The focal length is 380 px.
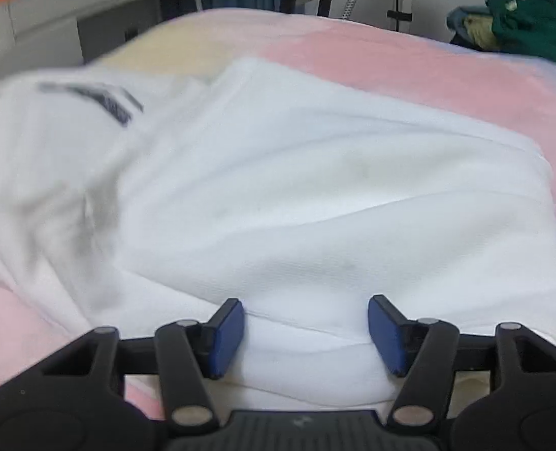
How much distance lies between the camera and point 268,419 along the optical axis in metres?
0.059

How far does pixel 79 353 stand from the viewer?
0.078m

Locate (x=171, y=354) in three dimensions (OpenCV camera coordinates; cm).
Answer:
(-2.5, 2.9, 8.1)

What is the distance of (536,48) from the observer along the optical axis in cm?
103.1

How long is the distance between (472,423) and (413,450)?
1.1cm

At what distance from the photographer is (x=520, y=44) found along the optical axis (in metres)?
1.044

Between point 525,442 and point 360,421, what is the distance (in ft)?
0.095

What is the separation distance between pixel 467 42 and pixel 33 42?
1625 millimetres

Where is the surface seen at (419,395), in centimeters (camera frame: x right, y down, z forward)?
(2.6, 3.2, 6.1)

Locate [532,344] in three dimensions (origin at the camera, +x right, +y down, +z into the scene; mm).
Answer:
(61, 29, 72)

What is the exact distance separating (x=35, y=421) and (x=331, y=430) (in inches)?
2.05

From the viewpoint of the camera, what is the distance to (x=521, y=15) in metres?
1.088

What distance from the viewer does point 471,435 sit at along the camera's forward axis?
0.048 m

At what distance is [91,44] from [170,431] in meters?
1.706

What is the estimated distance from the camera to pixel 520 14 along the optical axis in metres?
1.092

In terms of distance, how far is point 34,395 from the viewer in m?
0.056

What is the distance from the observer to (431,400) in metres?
0.060
